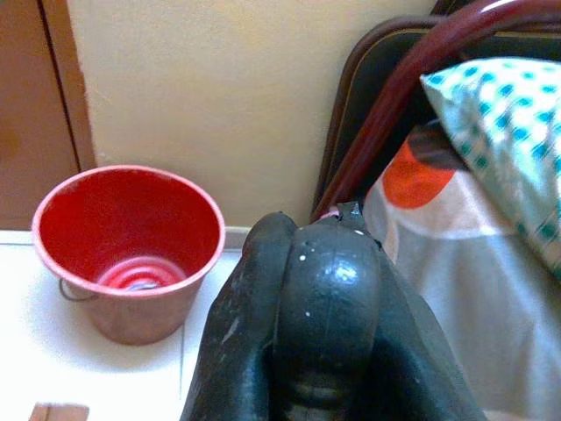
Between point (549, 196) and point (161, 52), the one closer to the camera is point (549, 196).
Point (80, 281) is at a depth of 53.7 cm.
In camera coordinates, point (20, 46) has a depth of 52.5 cm.
